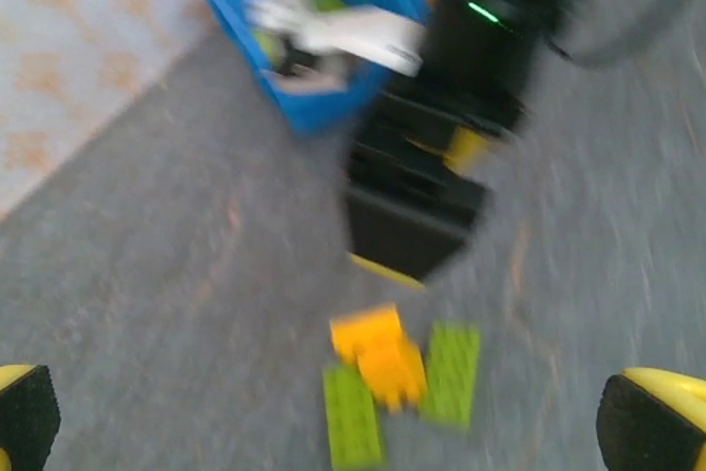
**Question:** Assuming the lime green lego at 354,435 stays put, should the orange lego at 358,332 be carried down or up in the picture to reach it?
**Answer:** down

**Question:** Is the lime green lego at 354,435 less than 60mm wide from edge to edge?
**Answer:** yep

